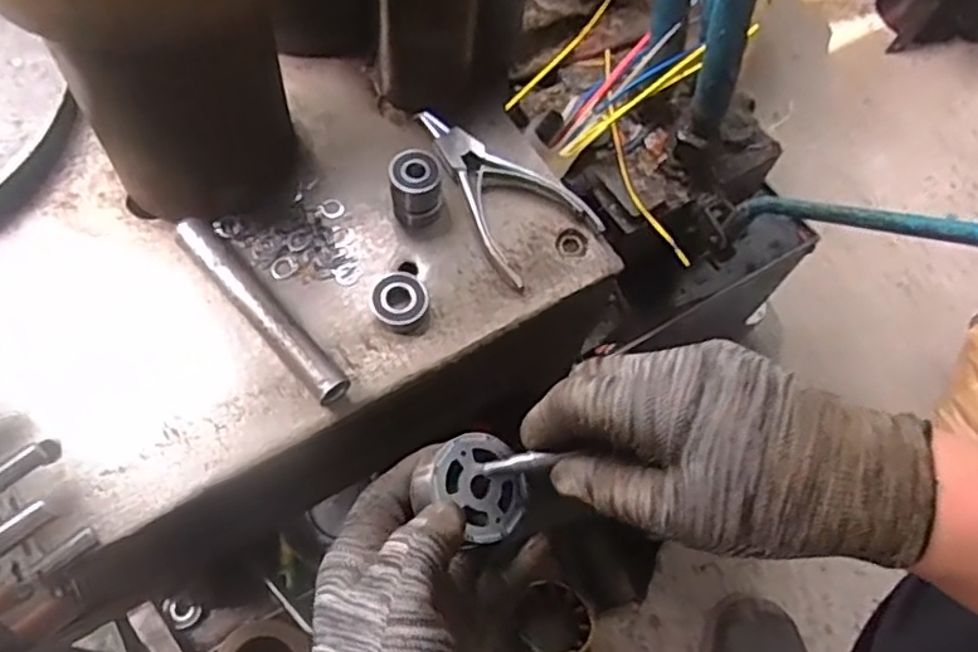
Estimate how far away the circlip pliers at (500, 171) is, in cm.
46.4
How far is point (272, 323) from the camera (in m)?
0.416
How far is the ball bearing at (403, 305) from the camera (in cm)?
43.2
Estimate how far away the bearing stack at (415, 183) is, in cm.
45.4
